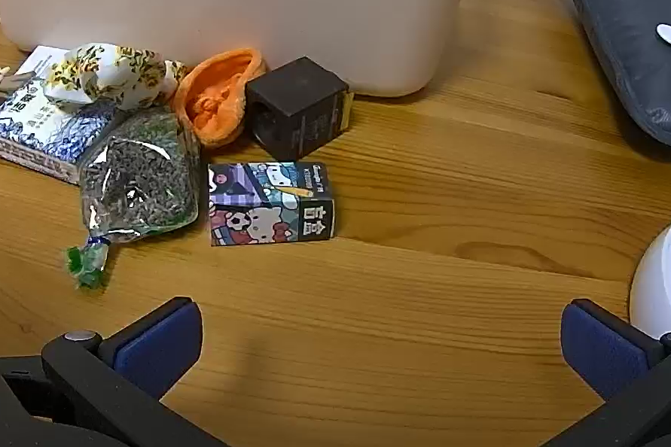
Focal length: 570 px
Prompt: Scanning the photo from right to left, which object comes up first: the floral pouch at x=114, y=74 or the dark grey pouch at x=655, y=51?
Response: the dark grey pouch

Prompt: Which direction should the dark grey pouch at x=655, y=51 be pushed, toward the camera or away from the camera, so it ends up the same distance from the lens as the floral pouch at x=114, y=74?
Response: toward the camera

